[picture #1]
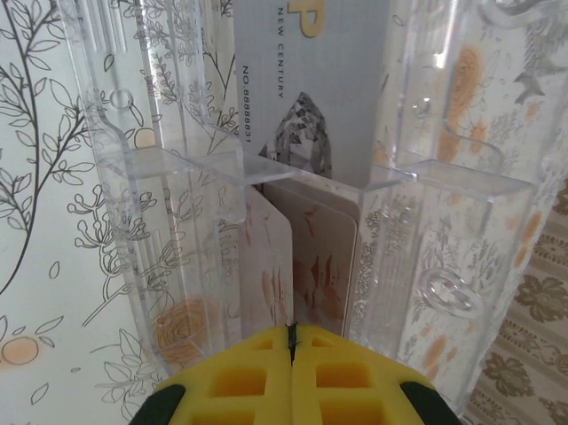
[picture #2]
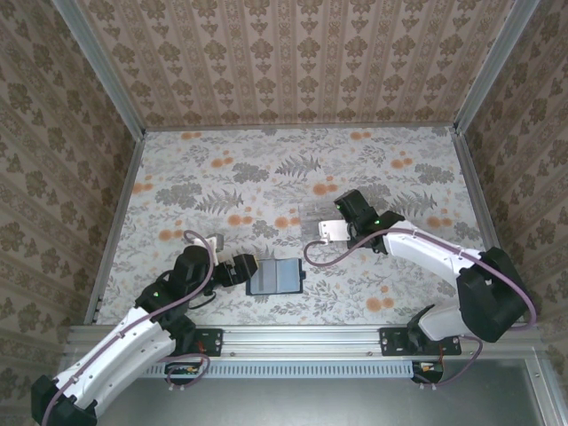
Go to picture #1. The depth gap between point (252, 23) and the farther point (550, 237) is 35 centimeters.
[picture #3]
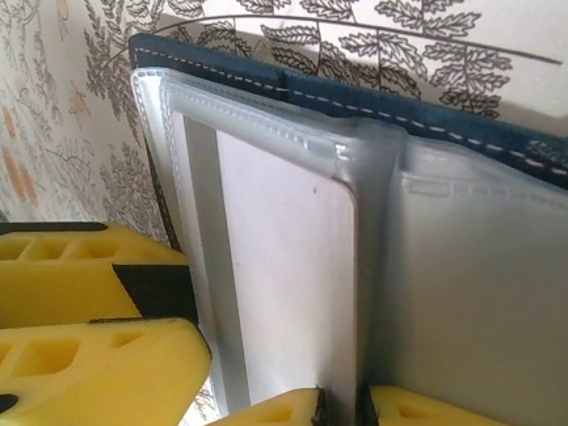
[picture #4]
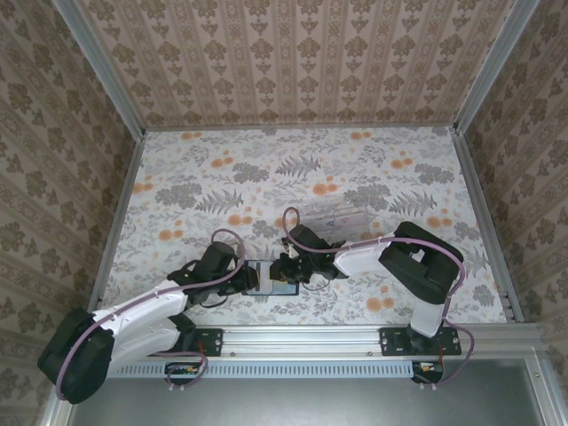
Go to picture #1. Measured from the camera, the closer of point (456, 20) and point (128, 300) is point (128, 300).
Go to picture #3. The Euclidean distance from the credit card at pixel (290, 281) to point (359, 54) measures 4 centimeters.
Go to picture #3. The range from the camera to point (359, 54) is 8 centimeters.
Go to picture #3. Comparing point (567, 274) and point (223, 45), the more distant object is point (223, 45).
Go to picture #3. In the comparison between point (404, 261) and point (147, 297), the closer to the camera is point (404, 261).
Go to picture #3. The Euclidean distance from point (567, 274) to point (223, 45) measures 8 centimeters.
